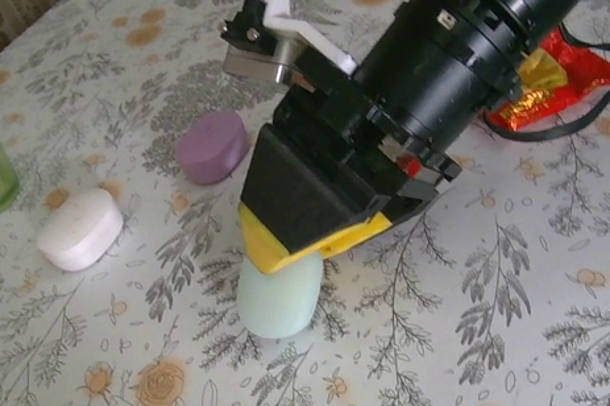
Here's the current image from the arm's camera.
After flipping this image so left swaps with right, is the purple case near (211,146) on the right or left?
right
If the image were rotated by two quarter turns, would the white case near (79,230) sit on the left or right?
right
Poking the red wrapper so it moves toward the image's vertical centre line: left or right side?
right
